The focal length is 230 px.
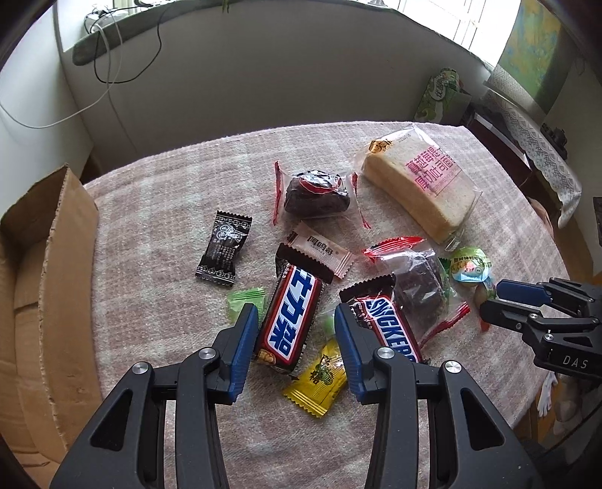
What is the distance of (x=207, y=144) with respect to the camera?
0.711 ft

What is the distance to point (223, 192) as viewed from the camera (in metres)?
0.18

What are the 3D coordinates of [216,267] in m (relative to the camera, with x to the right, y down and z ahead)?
(-0.053, 0.011, 0.149)

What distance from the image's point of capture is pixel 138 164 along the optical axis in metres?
0.20

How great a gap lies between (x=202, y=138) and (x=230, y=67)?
217 millimetres

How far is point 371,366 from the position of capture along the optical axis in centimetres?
7.0

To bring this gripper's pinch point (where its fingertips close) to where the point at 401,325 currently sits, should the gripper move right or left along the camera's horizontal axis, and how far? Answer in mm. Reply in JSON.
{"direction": "right", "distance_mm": 64}

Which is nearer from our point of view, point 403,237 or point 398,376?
point 398,376

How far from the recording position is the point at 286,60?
1.451ft

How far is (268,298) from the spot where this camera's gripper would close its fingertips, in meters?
0.02

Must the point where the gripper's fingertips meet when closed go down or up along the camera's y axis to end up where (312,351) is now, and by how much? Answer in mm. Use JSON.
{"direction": "down", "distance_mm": 27}

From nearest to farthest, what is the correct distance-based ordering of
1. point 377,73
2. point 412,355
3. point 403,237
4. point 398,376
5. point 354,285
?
point 398,376
point 412,355
point 354,285
point 403,237
point 377,73

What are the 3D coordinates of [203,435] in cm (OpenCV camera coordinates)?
(-2.5, 4.9, 4.3)

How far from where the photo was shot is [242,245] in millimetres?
158

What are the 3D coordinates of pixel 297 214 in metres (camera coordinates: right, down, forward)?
(0.001, -0.026, 0.169)

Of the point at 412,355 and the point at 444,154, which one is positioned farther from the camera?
the point at 444,154

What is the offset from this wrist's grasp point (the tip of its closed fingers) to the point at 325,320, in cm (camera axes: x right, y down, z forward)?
(1.9, 1.0, 1.3)

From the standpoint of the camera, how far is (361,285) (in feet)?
0.47

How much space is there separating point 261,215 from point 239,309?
76mm

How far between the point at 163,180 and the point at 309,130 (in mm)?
166

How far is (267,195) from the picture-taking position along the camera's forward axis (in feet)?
0.61

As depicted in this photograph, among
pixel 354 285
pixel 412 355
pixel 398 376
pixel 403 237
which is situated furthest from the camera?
pixel 403 237

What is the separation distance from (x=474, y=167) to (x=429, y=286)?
274 mm

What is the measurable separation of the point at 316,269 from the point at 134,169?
0.21m

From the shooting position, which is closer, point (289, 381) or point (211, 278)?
point (289, 381)

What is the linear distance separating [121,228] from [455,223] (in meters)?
0.28

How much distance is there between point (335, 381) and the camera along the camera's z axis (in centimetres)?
11.3
